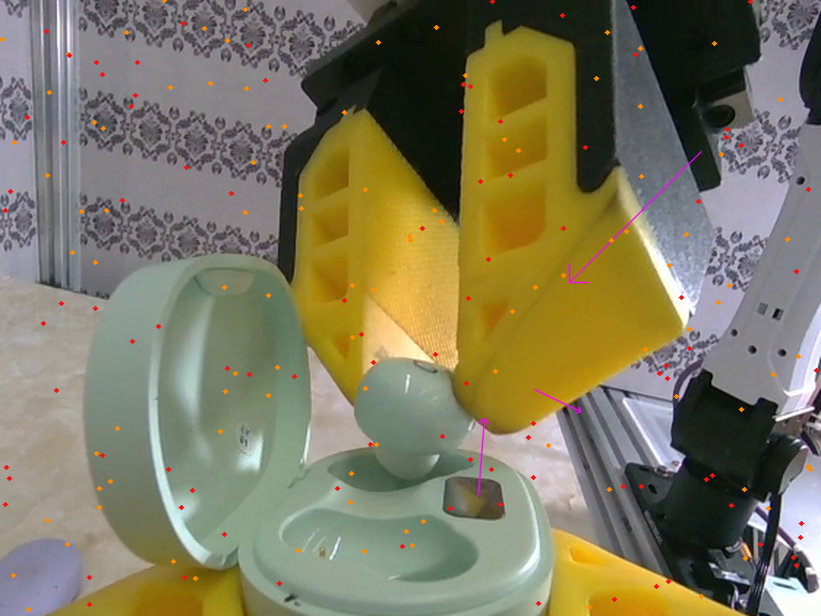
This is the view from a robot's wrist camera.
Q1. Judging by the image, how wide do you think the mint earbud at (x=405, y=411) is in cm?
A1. The mint earbud at (x=405, y=411): about 1.5 cm.

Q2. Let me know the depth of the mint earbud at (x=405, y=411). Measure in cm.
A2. Approximately 8.6 cm.

